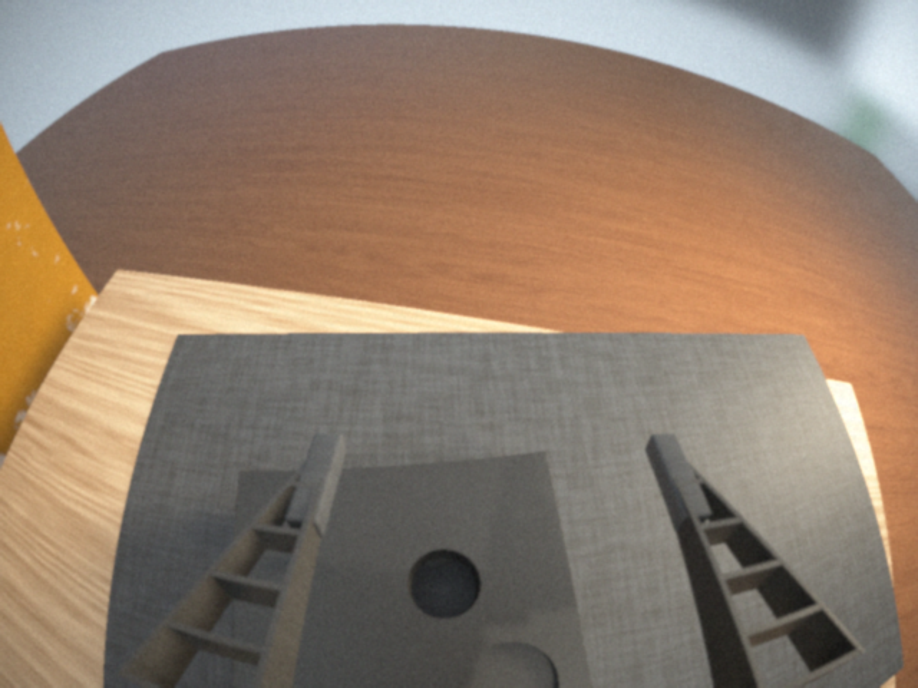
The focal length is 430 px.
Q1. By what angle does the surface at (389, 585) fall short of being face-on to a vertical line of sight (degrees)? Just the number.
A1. 0

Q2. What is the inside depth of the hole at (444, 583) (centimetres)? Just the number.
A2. 3.0

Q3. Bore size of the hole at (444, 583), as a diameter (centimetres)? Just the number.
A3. 3.2

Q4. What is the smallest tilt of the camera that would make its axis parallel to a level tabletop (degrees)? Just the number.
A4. 53

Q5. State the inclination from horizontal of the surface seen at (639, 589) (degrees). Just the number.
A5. 0

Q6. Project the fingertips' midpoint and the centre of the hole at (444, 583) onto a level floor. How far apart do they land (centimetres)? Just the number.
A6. 3.8

